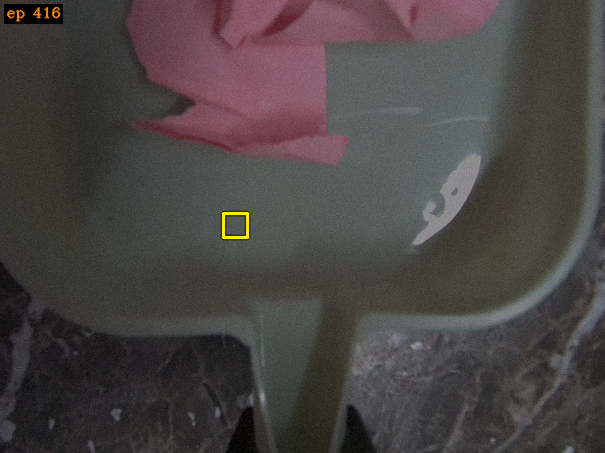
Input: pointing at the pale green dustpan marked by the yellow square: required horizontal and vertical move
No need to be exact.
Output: 14 mm to the left, then 41 mm up
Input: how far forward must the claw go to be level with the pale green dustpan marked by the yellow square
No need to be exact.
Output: 19 mm
